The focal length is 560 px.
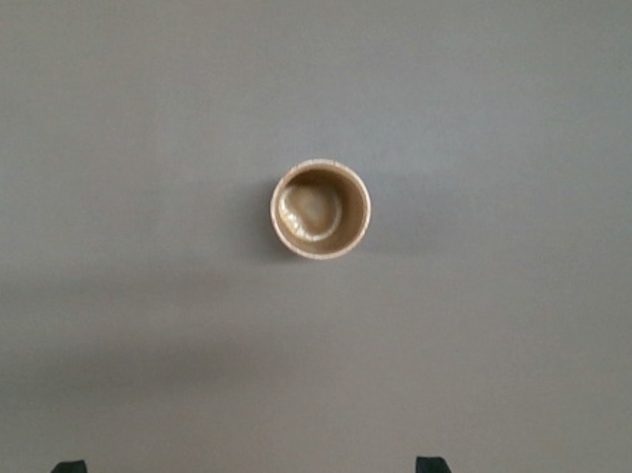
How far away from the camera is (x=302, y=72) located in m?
0.567

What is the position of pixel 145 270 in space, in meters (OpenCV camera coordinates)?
(-0.177, 0.036, 0.566)

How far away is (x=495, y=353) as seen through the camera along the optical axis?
0.598 meters

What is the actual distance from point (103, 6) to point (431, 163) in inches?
14.34

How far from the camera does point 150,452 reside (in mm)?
575

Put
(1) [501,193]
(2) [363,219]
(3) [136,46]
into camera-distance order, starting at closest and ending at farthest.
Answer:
(2) [363,219]
(3) [136,46]
(1) [501,193]

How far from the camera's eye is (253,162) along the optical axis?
1.864ft

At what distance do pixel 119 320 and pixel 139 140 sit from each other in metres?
0.187

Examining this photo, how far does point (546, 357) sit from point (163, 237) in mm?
429

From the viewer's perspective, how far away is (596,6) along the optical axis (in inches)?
23.01

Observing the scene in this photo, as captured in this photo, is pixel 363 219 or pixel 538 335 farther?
pixel 538 335

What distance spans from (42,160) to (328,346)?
35.1 centimetres

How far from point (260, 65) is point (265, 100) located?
3.5cm

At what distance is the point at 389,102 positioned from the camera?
0.575m

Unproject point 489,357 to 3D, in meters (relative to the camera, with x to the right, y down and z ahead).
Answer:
(0.187, 0.131, 0.598)

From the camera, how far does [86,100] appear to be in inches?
21.71

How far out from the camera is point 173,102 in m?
0.559

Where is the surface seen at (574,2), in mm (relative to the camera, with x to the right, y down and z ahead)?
(261, -237, 583)

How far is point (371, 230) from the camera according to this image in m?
0.582

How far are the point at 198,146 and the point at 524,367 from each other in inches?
16.49

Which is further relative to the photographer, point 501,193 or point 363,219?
point 501,193

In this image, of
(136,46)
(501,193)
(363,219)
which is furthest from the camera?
(501,193)
